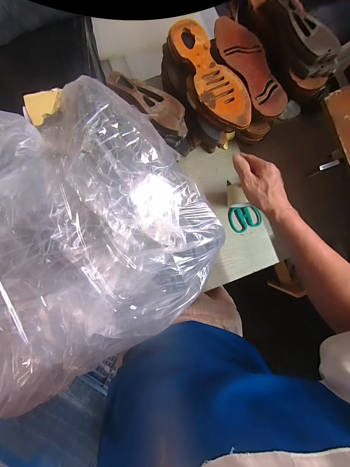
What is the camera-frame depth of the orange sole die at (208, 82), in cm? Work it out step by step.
Edges: (171, 27), (245, 128)
Real span across the line of sight ~ 28.9 cm
Span in the image = sqrt((245 - 171)**2 + (128 - 27)**2) = 125 px
Focal length ~ 200 px
Depth = focal length * real span / span in the image = 200 * 28.9 / 125 = 46.2 cm
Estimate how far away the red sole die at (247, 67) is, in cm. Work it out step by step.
Edges: (217, 18), (279, 115)
Real span across the line of sight ~ 27.9 cm
Span in the image = sqrt((279 - 217)**2 + (115 - 18)**2) = 115 px
Depth = focal length * real span / span in the image = 200 * 27.9 / 115 = 48.5 cm
